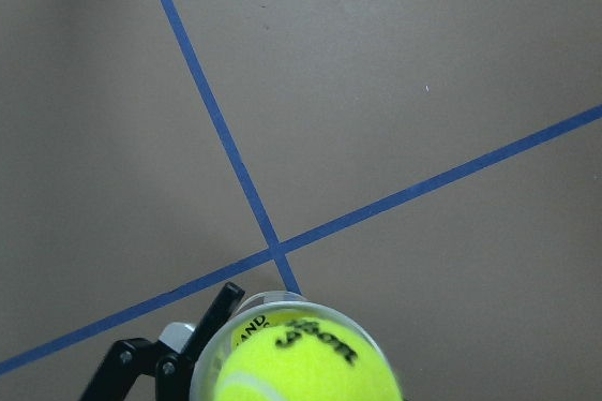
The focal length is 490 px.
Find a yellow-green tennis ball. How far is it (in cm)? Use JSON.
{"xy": [305, 392], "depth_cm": 16.4}
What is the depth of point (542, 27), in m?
0.42
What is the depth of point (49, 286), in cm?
43.2
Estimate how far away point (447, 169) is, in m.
0.41
